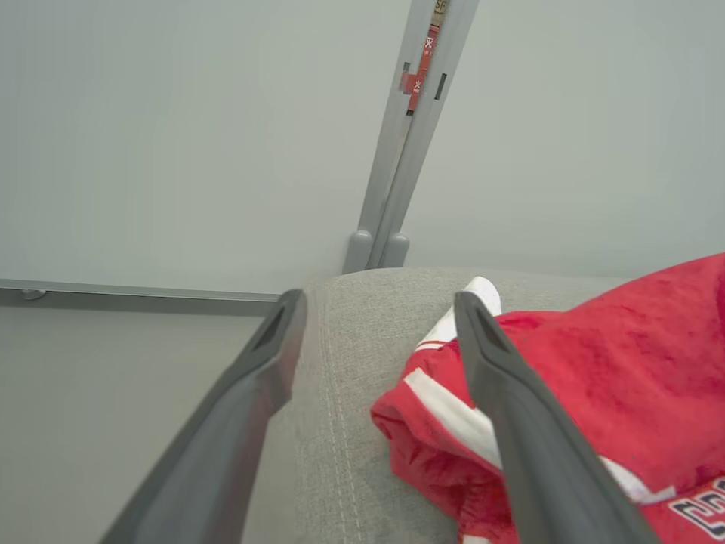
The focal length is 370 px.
Prompt: Tell me the distance from the viewpoint to the red label at 424,65. I need it in inches.
Response: roughly 19.6 inches

Prompt: distance camera the point at 479,391
I need it in inches.
Response: roughly 3.4 inches

Prompt: what is distance of the point at 375,329 to the camera
I need it in inches.
Response: roughly 12.0 inches

Prompt: Assess if the point at 298,305 is at a larger distance from the camera than the point at 73,43. Yes or no?
Response: no

Prompt: How far away from the viewer does the point at 32,288 sit? I need it in inches.
Response: roughly 23.5 inches

Prompt: how far is the red label at 424,65 from the point at 298,305 in real life
I need it in inches.
Response: roughly 19.8 inches

Prompt: From the camera's point of view, how much farther is the point at 631,258 than the point at 238,274? I need it in inches.
Response: roughly 5.5 inches

Prompt: How far is the point at 631,258 away from the point at 32,288? I need it in inches.
Response: roughly 45.2 inches

